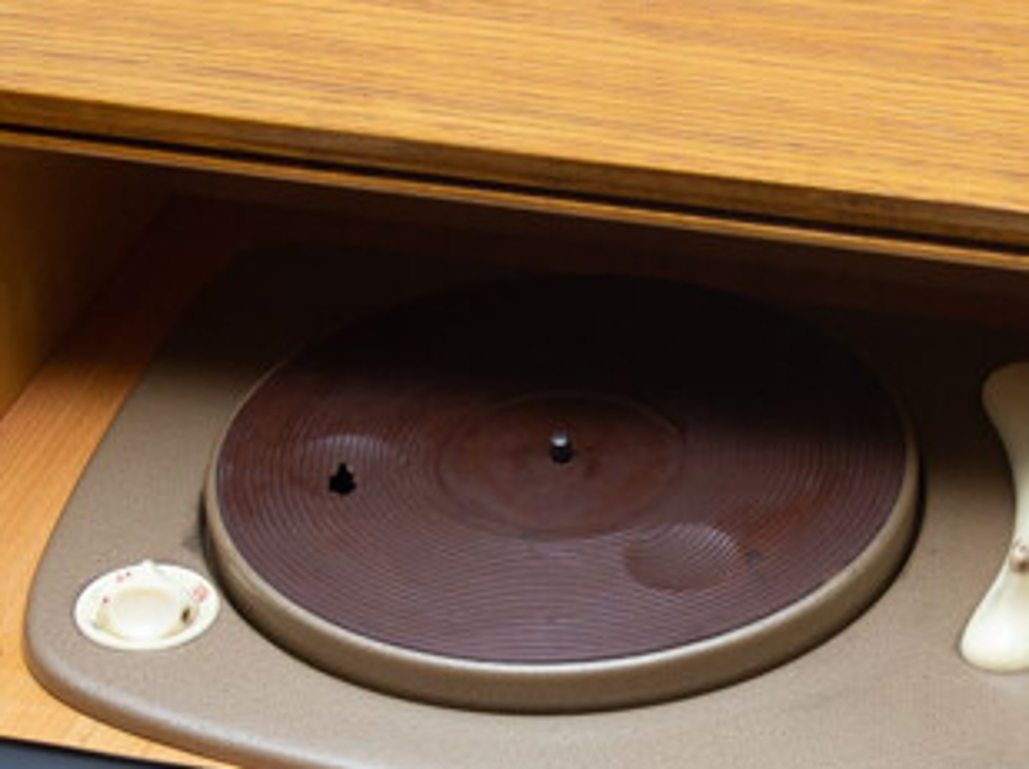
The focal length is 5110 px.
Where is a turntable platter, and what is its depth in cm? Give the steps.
Position in the image: (561, 497)
Edges: (208, 511), (914, 477)
Size in pixels = sqrt((914 - 208)**2 + (511 - 477)**2) = 707 px
True size ~ 24.5 cm
Depth = focal length * true size / size in pixels = 5110 * 24.5 / 707 = 177.1 cm
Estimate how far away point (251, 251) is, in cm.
191.0
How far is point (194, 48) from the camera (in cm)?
170.9
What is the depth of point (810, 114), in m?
1.664
